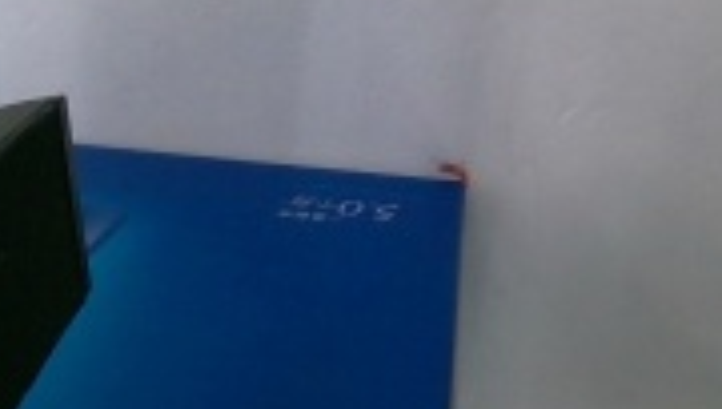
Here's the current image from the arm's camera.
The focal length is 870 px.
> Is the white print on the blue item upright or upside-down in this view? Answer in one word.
Upside-down
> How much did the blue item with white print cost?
The photo doesn't show what the blue item cost, so I can't tell.
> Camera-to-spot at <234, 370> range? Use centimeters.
18.2 cm.
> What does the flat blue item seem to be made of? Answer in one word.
Cardboard
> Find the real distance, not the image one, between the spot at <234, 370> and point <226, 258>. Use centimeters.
4.5 cm.
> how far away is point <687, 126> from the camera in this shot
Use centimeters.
25.1 cm.
